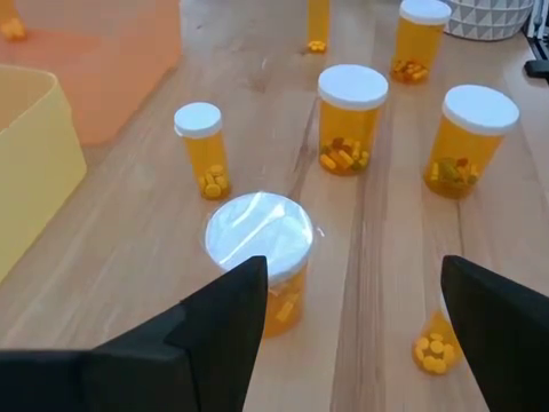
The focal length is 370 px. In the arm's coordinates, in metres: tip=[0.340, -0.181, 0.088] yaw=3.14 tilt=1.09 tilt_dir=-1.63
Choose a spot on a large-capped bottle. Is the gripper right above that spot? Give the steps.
Large-capped bottle: at (261, 226)
Where the gripper would land: (325, 378)
Offset right in the picture ~ -0.033 m
Offset up in the picture ~ 0.040 m
Picture right, in the arm's axes = (cos(yaw), sin(yaw)) = (cos(3.14), sin(3.14)) = (-1.000, 0.002)
Picture up, in the arm's axes = (-sin(yaw), cos(yaw)) = (-0.002, -1.000)
Move = offset right * picture right + offset up * picture up = -0.033 * (-1.000, 0.002) + 0.040 * (-0.002, -1.000) = (0.033, -0.040) m
Goal = tip + move = (0.340, -0.181) + (0.033, -0.040) = (0.373, -0.221) m
Length of the move = sqrt(0.033**2 + (-0.040)**2) = 0.052 m
Lined up (within 0.02 m)? 0.052 >= 0.02, so no
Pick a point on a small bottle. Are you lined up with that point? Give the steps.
Small bottle: at (435, 346)
Where the gripper would land: (325, 378)
Offset right in the picture ~ 0.055 m
Offset up in the picture ~ 0.014 m
Picture right, in the arm's axes = (cos(yaw), sin(yaw)) = (cos(3.14), sin(3.14)) = (-1.000, 0.002)
Picture up, in the arm's axes = (-sin(yaw), cos(yaw)) = (-0.002, -1.000)
Move = offset right * picture right + offset up * picture up = 0.055 * (-1.000, 0.002) + 0.014 * (-0.002, -1.000) = (-0.055, -0.014) m
Goal = tip + move = (0.340, -0.181) + (-0.055, -0.014) = (0.285, -0.195) m
Length of the move = sqrt((-0.055)**2 + (-0.014)**2) = 0.057 m
Lined up (within 0.02 m)? 0.057 >= 0.02, so no
